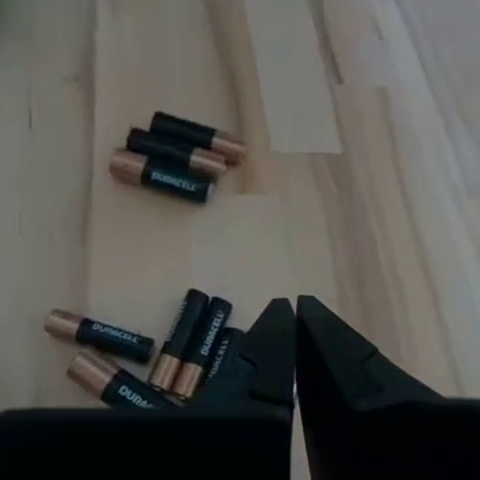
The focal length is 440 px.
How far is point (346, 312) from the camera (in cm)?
20.3
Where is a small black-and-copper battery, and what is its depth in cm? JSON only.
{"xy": [219, 308], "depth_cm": 18.4}
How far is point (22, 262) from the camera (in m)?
0.188
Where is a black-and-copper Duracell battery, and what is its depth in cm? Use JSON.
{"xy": [71, 327], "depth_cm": 17.1}
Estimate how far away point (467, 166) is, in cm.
25.5
